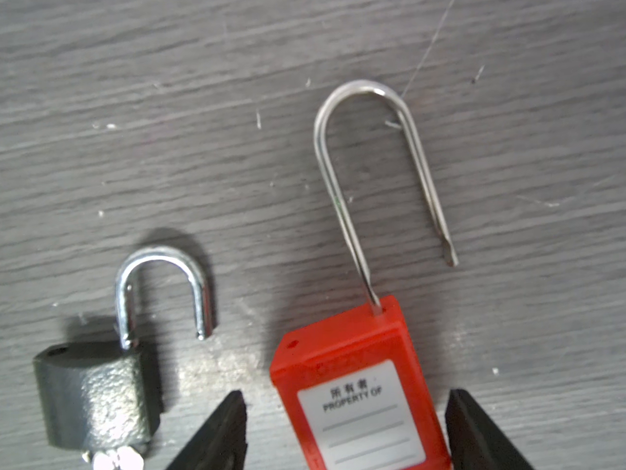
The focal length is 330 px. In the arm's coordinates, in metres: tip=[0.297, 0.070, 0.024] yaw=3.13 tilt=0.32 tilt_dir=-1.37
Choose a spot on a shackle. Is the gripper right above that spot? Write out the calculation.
Shackle: pixel (358, 87)
Going straight down, the gripper lands at: (345, 408)
Gap right in the image ≈ 0.003 m
Gap up in the image ≈ 0.085 m
Image right, in the arm's axes = (cos(yaw), sin(yaw)) = (cos(3.13), sin(3.13)) = (-1.000, 0.012)
Image up, in the arm's axes = (-sin(yaw), cos(yaw)) = (-0.012, -1.000)
Move = gap right · image right + gap up · image up = 0.003 · (-1.000, 0.012) + 0.085 · (-0.012, -1.000) = (-0.004, -0.085) m
New position = tip + move = (0.297, 0.070) + (-0.004, -0.085) = (0.293, -0.015) m
Distance to move = √((-0.004)² + (-0.085)²) = 0.085 m
Lined up (within 0.02 m)? 0.085 ≥ 0.02, so no
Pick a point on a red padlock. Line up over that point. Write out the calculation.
Red padlock: pixel (345, 371)
Going straight down, the gripper lands at: (345, 408)
Gap right in the image ≈ 0.000 m
Gap up in the image ≈ 0.013 m
Image right, in the arm's axes = (cos(yaw), sin(yaw)) = (cos(3.13), sin(3.13)) = (-1.000, 0.012)
Image up, in the arm's axes = (-sin(yaw), cos(yaw)) = (-0.012, -1.000)
Move = gap right · image right + gap up · image up = 0.000 · (-1.000, 0.012) + 0.013 · (-0.012, -1.000) = (0.000, -0.013) m
New position = tip + move = (0.297, 0.070) + (0.000, -0.013) = (0.297, 0.057) m
Distance to move = √(0.000² + (-0.013)²) = 0.013 m
Lined up before the move (within 0.02 m)? 0.013 < 0.02, so yes
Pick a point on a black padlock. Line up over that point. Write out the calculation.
Black padlock: pixel (98, 406)
Going straight down, the gripper lands at: (345, 408)
Gap right in the image ≈ -0.074 m
Gap up in the image ≈ -0.003 m
Image right, in the arm's axes = (cos(yaw), sin(yaw)) = (cos(3.13), sin(3.13)) = (-1.000, 0.012)
Image up, in the arm's axes = (-sin(yaw), cos(yaw)) = (-0.012, -1.000)
Move = gap right · image right + gap up · image up = -0.074 · (-1.000, 0.012) + (-0.003) · (-0.012, -1.000) = (0.074, 0.002) m
New position = tip + move = (0.297, 0.070) + (0.074, 0.002) = (0.371, 0.072) m
Distance to move = √(0.074² + 0.002²) = 0.074 m
Lined up before the move (within 0.02 m)? 0.074 ≥ 0.02, so no
